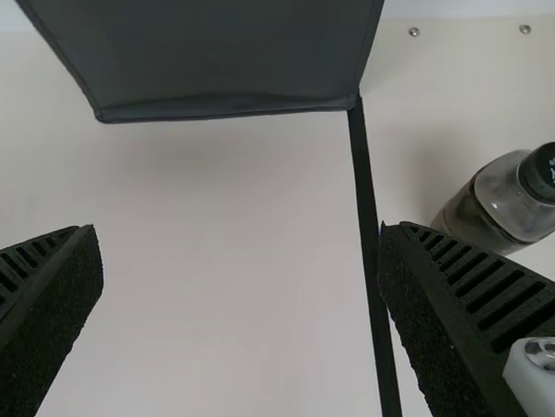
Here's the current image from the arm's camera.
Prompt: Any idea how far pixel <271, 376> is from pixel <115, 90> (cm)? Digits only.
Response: 32.1

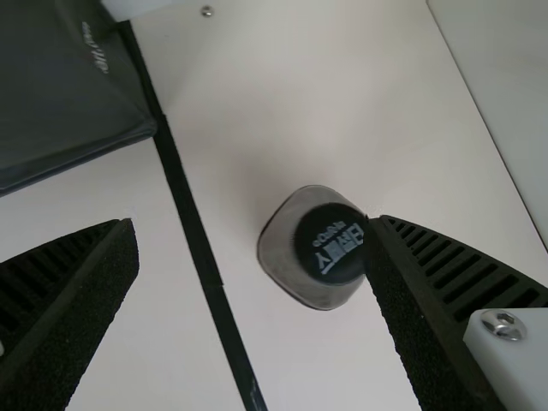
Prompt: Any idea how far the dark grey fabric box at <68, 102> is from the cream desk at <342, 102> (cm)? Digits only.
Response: 24.1

